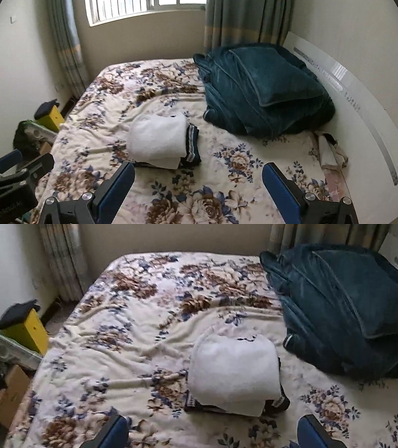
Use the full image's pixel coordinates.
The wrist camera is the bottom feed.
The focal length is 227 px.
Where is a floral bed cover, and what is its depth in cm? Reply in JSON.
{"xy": [143, 360], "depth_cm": 81.7}
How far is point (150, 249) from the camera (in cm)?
169.0
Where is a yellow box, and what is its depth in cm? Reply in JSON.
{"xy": [28, 330], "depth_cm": 119.1}
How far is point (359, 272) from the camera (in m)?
0.863
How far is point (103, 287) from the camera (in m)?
1.196
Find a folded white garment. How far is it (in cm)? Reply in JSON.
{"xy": [234, 372], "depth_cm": 61.2}
